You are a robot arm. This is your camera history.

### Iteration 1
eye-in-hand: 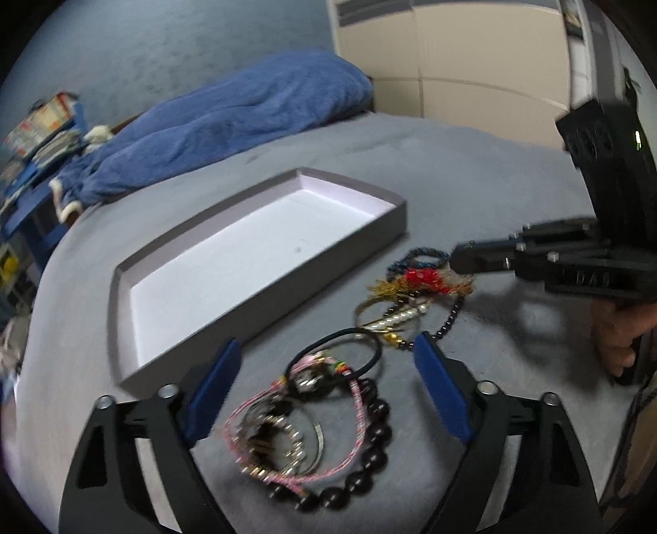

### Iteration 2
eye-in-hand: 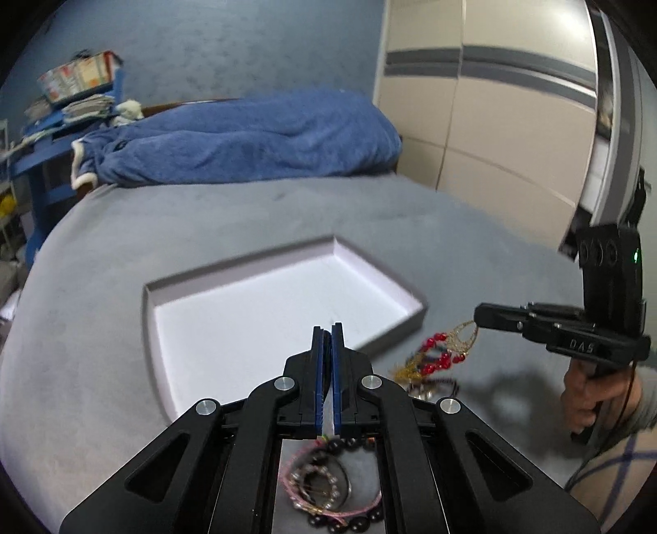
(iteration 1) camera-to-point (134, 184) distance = 66.9 cm
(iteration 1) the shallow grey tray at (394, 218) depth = 22.7 cm
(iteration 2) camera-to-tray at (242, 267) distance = 31.9 cm
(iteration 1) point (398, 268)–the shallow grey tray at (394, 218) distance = 5.1 cm
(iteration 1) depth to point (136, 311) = 21.3 cm
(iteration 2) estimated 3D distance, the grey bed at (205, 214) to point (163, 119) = 80.4 cm
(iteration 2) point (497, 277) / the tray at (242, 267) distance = 45.7 cm
